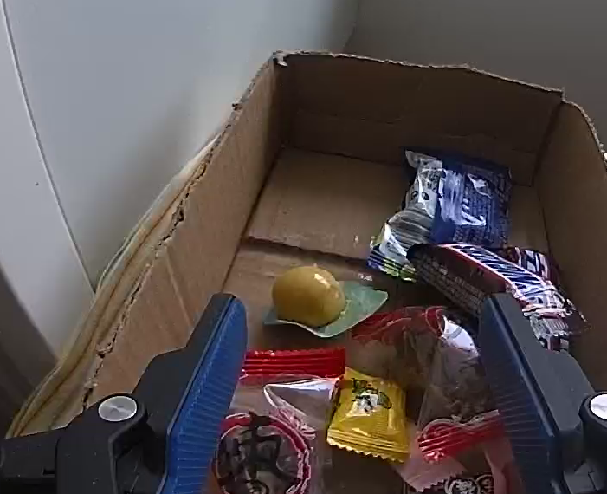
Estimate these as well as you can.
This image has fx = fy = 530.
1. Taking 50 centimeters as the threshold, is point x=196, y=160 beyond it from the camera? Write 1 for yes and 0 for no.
0
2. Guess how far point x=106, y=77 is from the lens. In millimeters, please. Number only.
194
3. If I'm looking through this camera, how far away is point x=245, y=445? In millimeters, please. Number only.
155
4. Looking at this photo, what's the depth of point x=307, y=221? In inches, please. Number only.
10.4
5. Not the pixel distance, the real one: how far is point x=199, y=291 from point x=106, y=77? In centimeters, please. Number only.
9.2
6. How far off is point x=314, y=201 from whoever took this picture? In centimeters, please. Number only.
27.4
